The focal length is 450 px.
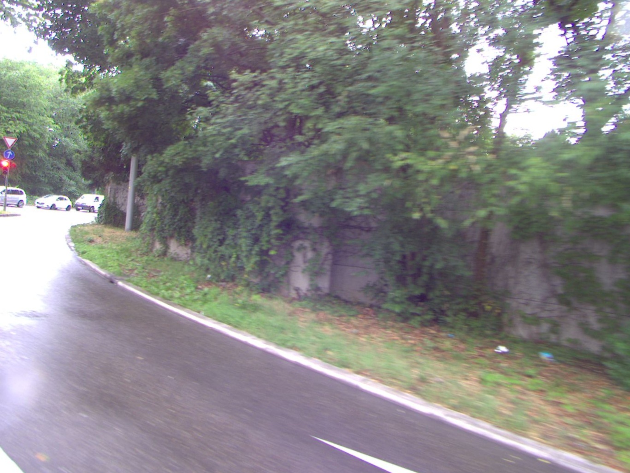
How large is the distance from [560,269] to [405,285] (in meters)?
2.63

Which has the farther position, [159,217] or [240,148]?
[159,217]

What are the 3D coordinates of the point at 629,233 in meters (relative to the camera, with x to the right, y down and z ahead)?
(5.12, -0.04, 7.94)

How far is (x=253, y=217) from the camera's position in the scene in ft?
32.7

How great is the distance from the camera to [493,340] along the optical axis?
8.06 meters

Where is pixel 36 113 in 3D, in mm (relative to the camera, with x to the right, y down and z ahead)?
(-36203, -15399, 56104)

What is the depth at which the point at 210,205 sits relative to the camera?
422 inches

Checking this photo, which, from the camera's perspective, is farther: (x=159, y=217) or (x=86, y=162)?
(x=86, y=162)

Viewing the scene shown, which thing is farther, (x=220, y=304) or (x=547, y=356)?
(x=220, y=304)

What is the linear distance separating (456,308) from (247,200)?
5139 millimetres

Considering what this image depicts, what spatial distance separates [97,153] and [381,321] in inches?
887

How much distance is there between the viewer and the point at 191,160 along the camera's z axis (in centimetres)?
924

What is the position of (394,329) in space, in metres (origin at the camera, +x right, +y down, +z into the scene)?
(1.34, 1.52, 7.90)

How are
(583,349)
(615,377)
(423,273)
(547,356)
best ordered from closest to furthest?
(615,377), (547,356), (583,349), (423,273)

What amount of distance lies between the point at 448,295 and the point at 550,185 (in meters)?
3.99

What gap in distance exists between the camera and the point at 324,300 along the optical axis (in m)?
10.1

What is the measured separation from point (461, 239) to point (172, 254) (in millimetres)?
9185

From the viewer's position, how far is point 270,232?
9876mm

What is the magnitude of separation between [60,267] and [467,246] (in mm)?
9770

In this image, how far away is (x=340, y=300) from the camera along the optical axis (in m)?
10.6

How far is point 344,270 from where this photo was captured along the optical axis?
1113cm

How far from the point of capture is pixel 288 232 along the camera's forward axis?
10.2 meters

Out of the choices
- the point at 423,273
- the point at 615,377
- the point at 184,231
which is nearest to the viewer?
the point at 615,377
